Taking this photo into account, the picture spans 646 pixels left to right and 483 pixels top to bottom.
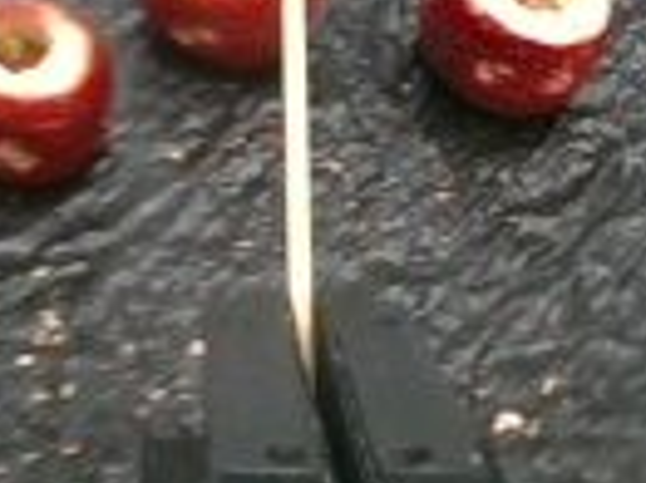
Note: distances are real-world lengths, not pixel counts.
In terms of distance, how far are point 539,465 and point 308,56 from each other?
80 millimetres

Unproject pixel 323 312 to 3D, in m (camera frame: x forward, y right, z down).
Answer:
(0.101, 0.000, 0.007)

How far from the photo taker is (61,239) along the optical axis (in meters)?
0.159

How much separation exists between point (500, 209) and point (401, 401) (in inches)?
3.85

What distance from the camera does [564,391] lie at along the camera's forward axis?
16.0 centimetres

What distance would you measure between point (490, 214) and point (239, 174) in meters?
0.041

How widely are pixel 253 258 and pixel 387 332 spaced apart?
0.070m

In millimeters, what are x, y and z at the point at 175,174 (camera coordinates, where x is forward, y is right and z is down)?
(170, -24, -11)

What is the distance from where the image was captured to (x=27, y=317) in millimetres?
149

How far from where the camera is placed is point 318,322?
0.102 m

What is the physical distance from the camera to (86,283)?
156 mm

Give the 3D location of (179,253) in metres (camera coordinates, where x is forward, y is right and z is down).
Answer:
(0.163, -0.022, 0.002)

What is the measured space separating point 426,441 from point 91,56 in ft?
0.321

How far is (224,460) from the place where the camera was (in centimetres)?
7.8

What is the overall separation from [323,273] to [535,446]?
0.131 feet

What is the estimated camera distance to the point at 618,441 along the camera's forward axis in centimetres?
15.6

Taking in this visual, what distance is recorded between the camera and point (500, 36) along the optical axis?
0.570 ft

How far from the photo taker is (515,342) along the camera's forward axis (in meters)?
0.165
